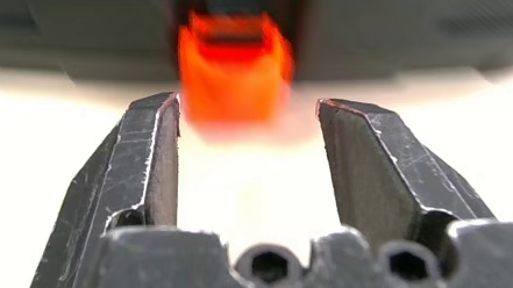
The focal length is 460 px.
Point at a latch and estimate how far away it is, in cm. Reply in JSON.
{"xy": [235, 64], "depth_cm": 12.8}
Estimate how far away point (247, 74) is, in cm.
12.6
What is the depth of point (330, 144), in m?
0.110
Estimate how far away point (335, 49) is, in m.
0.135
